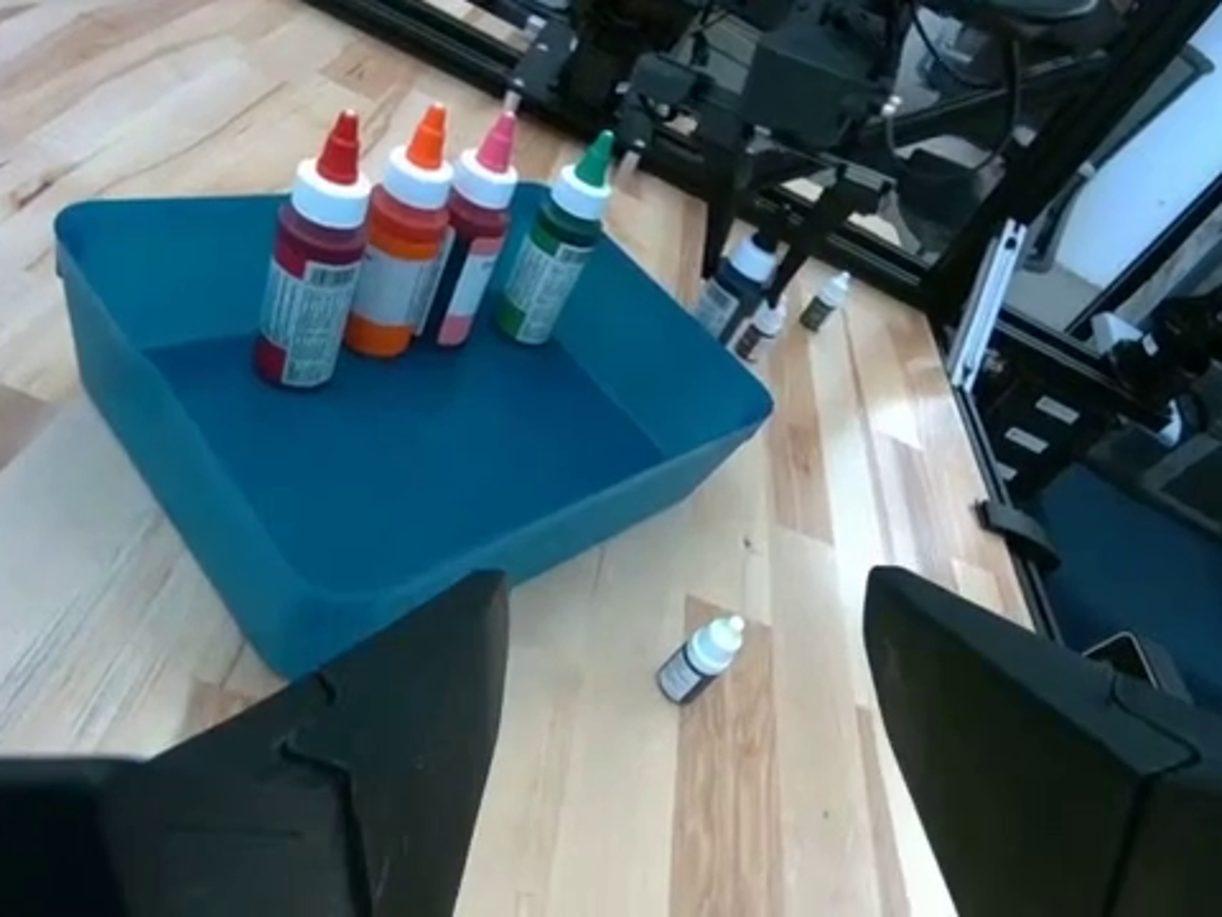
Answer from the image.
**If the red-capped bottle at (311, 289) were stacked directly on top of the green-topped bottle at (553, 250), which way would the red-capped bottle at (311, 289) have to shift sideways in the image: left or right?
A) left
B) right**
B

**Which of the green-topped bottle at (553, 250) or the red-capped bottle at (311, 289) does not have the other one to its left, from the camera's view?
A) the red-capped bottle
B) the green-topped bottle**
A

